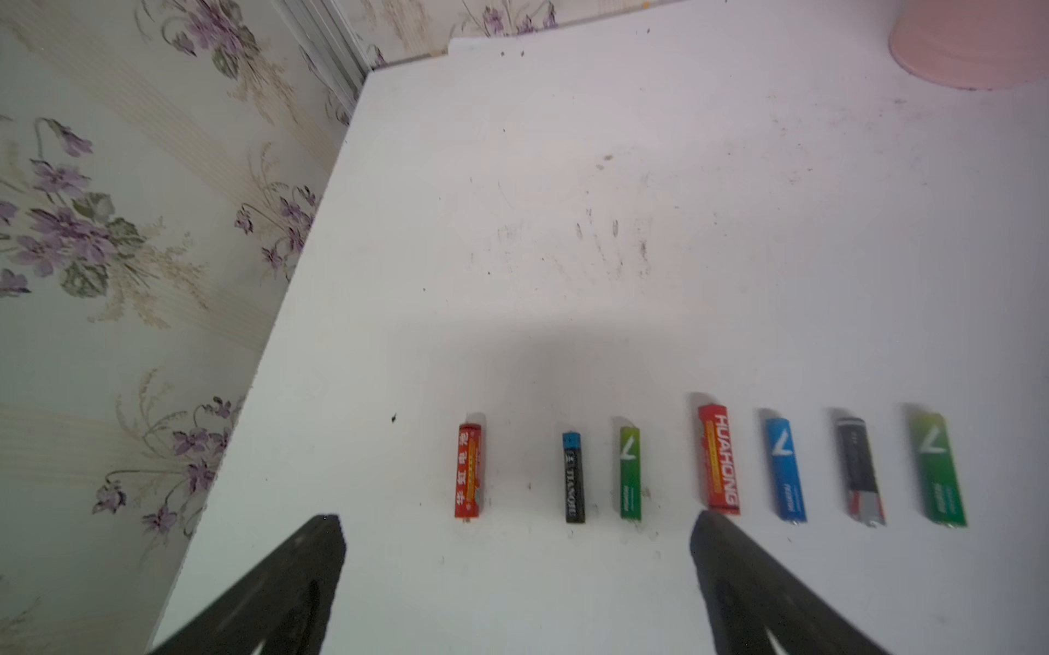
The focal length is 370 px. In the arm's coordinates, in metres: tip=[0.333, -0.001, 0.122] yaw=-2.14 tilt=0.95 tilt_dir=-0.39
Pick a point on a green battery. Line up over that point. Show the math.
Green battery: pixel (630, 474)
Where the gripper would land: (570, 523)
Error right in the image: about 0.031 m
Error up in the image: about 0.021 m
Image right, in the arm's axes = (cos(yaw), sin(yaw)) = (cos(-2.14), sin(-2.14)) = (-0.539, -0.842)
Image up, in the arm's axes = (-sin(yaw), cos(yaw)) = (0.842, -0.539)
Move = error right * image right + error up * image up = 0.031 * (-0.539, -0.842) + 0.021 * (0.842, -0.539) = (0.001, -0.037) m
Goal = tip + move = (0.333, -0.001) + (0.001, -0.037) = (0.334, -0.038) m
Distance to move = sqrt(0.001^2 + (-0.037)^2) = 0.037 m
Lined up to begin with (within 0.02 m)? 0.037 >= 0.02, so no
